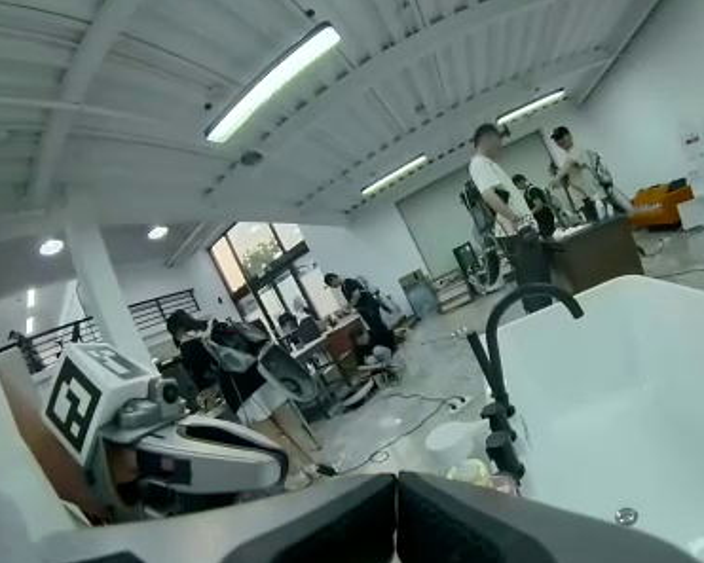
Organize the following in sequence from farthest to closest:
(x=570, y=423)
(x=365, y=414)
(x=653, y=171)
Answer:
(x=653, y=171), (x=365, y=414), (x=570, y=423)

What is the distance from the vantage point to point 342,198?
5.336 m

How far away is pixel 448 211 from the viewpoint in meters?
4.858

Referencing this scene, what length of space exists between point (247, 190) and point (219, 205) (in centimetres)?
42.8

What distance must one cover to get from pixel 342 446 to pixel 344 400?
1005 millimetres

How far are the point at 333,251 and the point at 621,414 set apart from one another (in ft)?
16.591

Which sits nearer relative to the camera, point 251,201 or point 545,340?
point 545,340

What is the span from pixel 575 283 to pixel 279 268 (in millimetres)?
5024

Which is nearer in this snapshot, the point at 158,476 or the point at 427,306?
the point at 158,476

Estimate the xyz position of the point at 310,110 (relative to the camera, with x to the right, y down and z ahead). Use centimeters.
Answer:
(-44.7, -169.4, 277.0)

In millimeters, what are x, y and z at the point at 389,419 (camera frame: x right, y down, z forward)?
(272, 1067, 2028)

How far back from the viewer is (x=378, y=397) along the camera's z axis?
263.2cm

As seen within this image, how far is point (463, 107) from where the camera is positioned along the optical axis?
390.0 centimetres

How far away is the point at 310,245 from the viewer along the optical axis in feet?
18.379

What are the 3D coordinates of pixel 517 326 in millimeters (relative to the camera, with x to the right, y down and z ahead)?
(671, 170, 1036)

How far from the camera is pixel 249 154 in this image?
2.562 metres

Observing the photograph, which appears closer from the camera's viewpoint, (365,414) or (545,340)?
(545,340)

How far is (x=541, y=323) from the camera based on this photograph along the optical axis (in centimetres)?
99.6

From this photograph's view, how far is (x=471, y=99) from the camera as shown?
3.827m

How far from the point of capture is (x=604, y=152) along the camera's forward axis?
402.7 cm

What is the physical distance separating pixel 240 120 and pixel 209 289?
5698 mm

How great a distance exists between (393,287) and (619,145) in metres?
4.879

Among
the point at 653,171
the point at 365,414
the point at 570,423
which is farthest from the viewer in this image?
the point at 653,171
